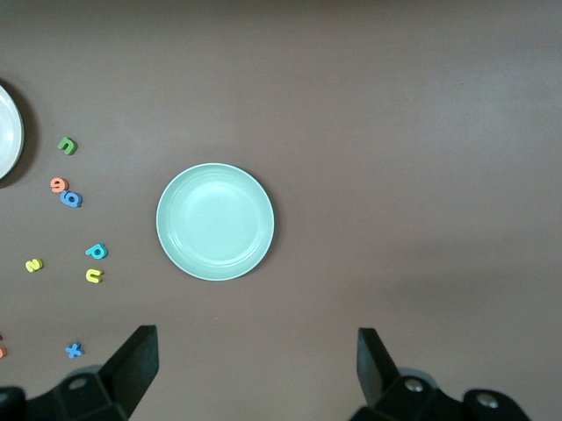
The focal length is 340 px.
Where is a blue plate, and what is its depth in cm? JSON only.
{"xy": [215, 221], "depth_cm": 58.6}
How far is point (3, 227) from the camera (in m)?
0.604
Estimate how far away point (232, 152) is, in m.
0.579
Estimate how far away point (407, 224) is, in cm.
58.4
